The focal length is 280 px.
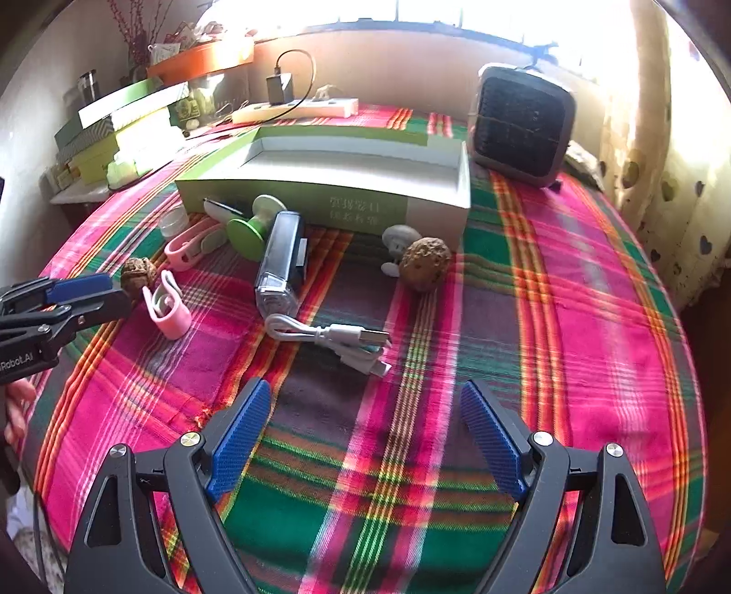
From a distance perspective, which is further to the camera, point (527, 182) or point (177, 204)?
point (527, 182)

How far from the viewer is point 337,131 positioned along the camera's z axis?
0.266m

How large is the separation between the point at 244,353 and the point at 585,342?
19.9 cm

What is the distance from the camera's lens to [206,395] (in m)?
0.117

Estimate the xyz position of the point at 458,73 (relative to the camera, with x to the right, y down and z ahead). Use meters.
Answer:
(0.204, -0.502, 0.426)

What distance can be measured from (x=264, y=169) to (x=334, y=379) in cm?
24.6

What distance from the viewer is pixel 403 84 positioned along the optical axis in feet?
1.589

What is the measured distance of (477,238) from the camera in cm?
19.1

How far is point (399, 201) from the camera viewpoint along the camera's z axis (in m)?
0.162

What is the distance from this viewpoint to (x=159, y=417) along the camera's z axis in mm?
106

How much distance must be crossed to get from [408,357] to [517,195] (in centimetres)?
22.5

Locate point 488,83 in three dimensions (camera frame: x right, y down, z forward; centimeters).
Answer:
(13.2, -23.6, 20.5)

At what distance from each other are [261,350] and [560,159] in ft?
1.075

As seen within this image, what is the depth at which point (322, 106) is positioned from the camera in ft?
1.315

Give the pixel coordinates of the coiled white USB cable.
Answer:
(334,341)

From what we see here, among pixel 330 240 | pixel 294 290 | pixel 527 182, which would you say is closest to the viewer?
pixel 294 290

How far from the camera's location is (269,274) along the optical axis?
129 mm

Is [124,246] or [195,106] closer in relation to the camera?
[124,246]

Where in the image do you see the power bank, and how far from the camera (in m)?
(281, 263), 0.135 m
